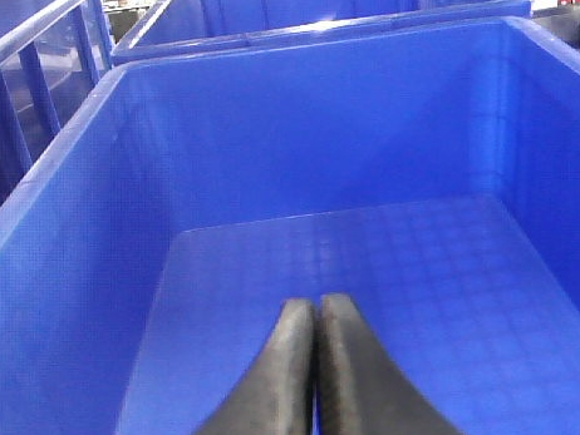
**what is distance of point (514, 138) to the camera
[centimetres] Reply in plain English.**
In camera coordinates, point (514, 138) has a depth of 49.2 cm.

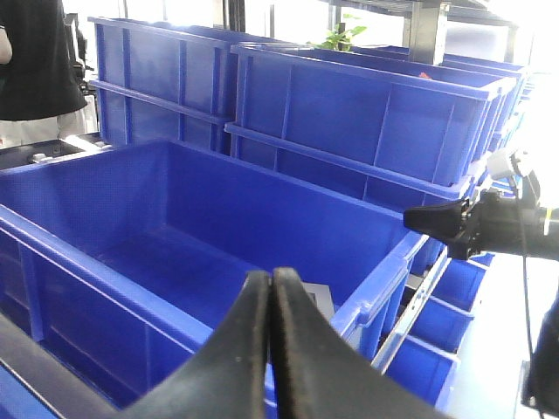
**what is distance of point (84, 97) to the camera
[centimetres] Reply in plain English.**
In camera coordinates, point (84, 97) has a depth of 149.8 cm.

